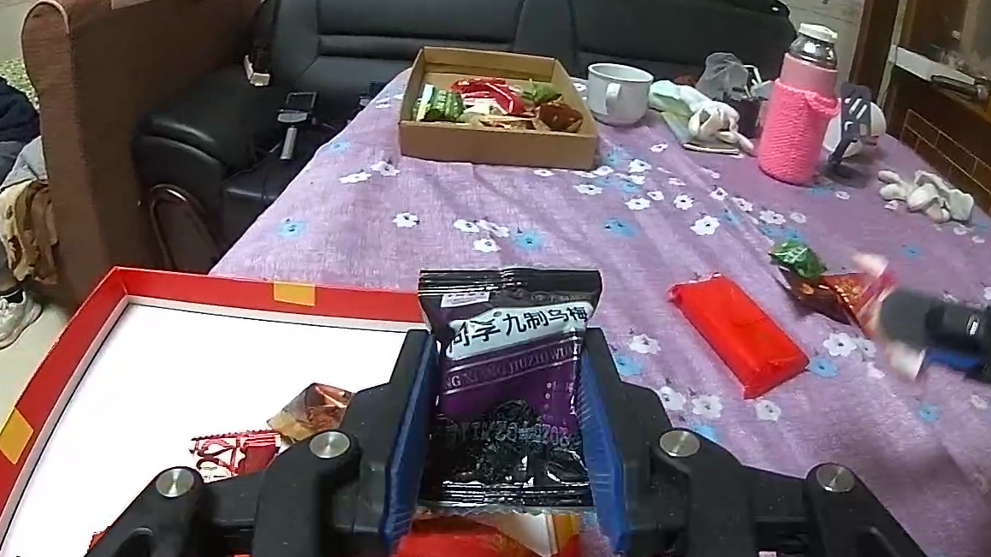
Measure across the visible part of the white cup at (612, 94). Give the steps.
Actual span ≈ 7.9 cm
Endpoints: (587, 92), (648, 97)
Span in the image = sqrt((648 - 587)^2 + (97 - 92)^2) = 61 px
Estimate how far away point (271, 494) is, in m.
0.062
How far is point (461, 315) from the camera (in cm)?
11.3
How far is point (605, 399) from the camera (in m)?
0.088
